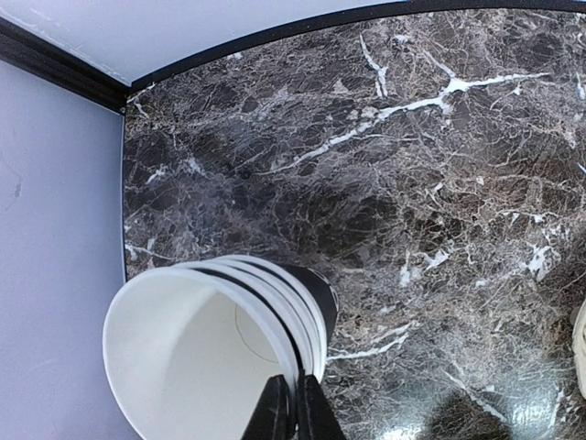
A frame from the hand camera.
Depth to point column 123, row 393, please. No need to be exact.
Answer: 4 in
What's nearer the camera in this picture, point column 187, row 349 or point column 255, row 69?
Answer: point column 187, row 349
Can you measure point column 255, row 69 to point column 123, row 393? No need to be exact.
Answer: 11 in
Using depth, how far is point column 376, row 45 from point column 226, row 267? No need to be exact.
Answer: 10 in
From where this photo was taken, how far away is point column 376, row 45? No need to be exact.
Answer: 10 in
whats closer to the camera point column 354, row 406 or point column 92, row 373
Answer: point column 354, row 406
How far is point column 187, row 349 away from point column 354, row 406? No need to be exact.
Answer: 7 in
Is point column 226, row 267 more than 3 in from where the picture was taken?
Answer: yep
